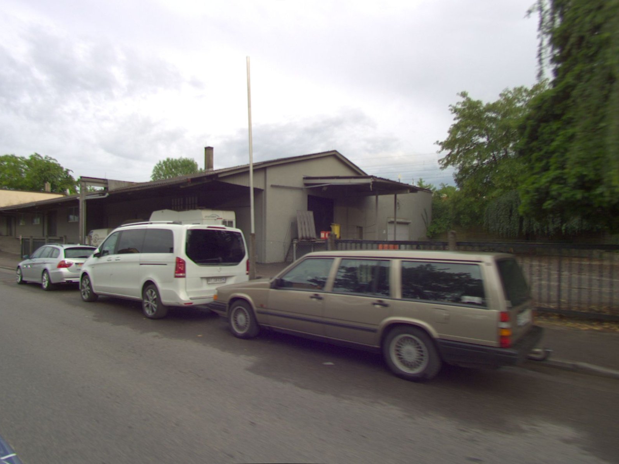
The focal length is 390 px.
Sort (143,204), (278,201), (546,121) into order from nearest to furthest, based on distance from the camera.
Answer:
(546,121)
(278,201)
(143,204)

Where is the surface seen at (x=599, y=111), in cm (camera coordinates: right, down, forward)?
(415, -169, 584)

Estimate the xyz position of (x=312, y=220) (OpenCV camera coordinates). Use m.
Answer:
(0.15, -0.61, 22.16)

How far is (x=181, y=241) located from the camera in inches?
275

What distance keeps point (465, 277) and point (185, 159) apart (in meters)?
53.5

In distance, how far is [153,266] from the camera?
24.0 feet

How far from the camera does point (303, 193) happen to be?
22641mm

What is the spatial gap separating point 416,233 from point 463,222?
7.93 meters

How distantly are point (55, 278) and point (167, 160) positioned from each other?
43136mm

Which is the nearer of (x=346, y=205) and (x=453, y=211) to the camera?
(x=346, y=205)

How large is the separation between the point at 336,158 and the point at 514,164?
1588 cm

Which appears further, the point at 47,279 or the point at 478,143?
the point at 478,143

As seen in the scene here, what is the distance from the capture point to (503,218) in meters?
30.0

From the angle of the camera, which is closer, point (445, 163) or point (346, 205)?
point (346, 205)

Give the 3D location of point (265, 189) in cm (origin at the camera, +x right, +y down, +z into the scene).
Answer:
(-230, -217, 2019)

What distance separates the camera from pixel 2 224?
47424mm

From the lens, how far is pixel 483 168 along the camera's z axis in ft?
114

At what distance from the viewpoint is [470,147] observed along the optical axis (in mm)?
37156

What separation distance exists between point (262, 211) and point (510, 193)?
809 inches

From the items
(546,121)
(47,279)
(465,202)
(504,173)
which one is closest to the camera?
(546,121)

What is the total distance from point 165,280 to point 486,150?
32.3 metres

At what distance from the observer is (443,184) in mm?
40730

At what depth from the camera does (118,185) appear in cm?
2119
